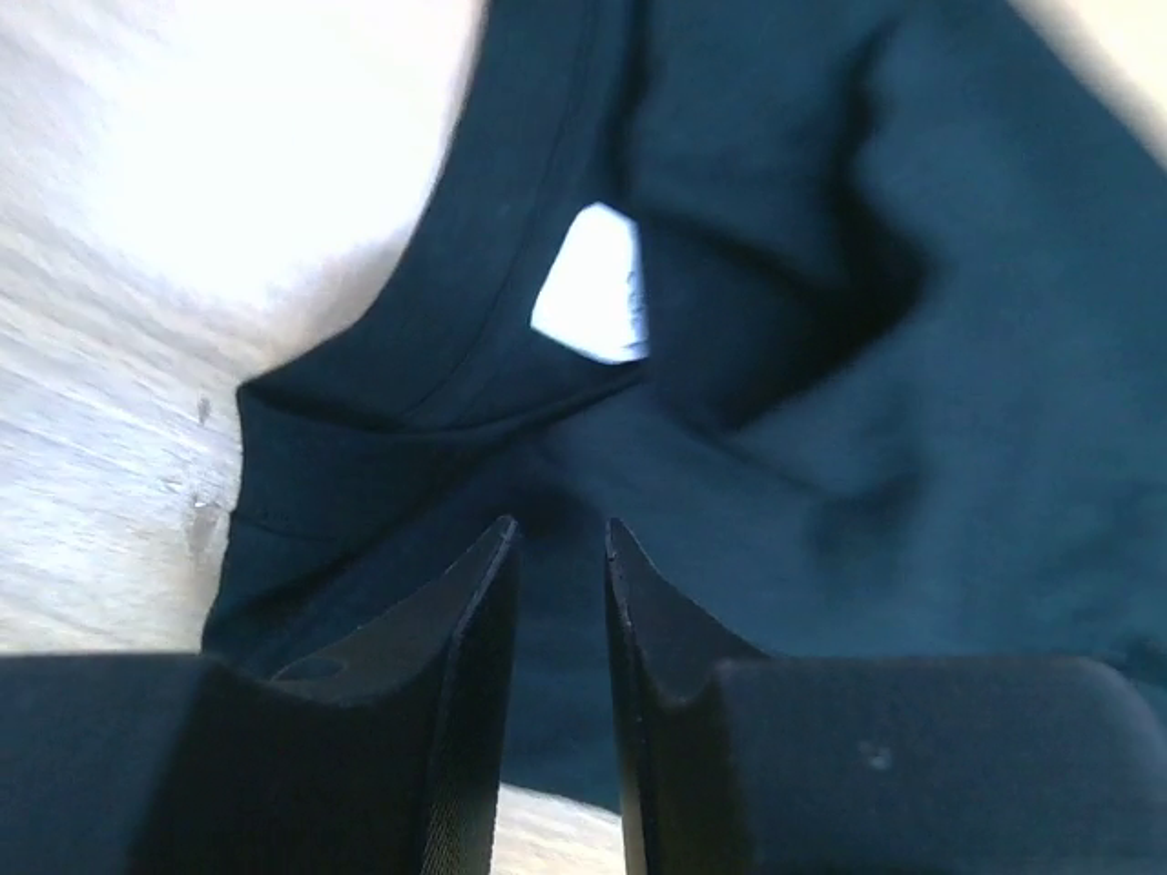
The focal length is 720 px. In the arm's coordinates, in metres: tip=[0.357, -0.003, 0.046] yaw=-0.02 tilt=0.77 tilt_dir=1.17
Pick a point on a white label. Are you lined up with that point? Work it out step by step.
White label: at (589, 308)
Where the gripper would land if it went straight down: (525, 507)
Gap right in the image ≈ 0.017 m
Gap up in the image ≈ 0.047 m
Image right, in the arm's axes = (cos(yaw), sin(yaw)) = (cos(-0.02), sin(-0.02)) = (1.000, -0.020)
Image up, in the arm's axes = (-sin(yaw), cos(yaw)) = (0.020, 1.000)
Move = gap right × image right + gap up × image up = 0.017 × (1.000, -0.020) + 0.047 × (0.020, 1.000) = (0.018, 0.047) m
Target = tip + move = (0.357, -0.003) + (0.018, 0.047) = (0.375, 0.044) m
Distance to move = √(0.018² + 0.047²) = 0.050 m
Lined up (within 0.02 m)? 0.050 ≥ 0.02, so no
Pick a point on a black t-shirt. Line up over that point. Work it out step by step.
Black t-shirt: at (885, 436)
Where the gripper would land if it went straight down: (525, 507)
Gap right in the image ≈ 0.093 m
Gap up in the image ≈ 0.015 m
Image right, in the arm's axes = (cos(yaw), sin(yaw)) = (cos(-0.02), sin(-0.02)) = (1.000, -0.020)
Image up, in the arm's axes = (-sin(yaw), cos(yaw)) = (0.020, 1.000)
Move = gap right × image right + gap up × image up = 0.093 × (1.000, -0.020) + 0.015 × (0.020, 1.000) = (0.093, 0.013) m
Target = tip + move = (0.357, -0.003) + (0.093, 0.013) = (0.450, 0.010) m
Distance to move = √(0.093² + 0.013²) = 0.094 m
Lined up to begin with (within 0.02 m)? 0.094 ≥ 0.02, so no
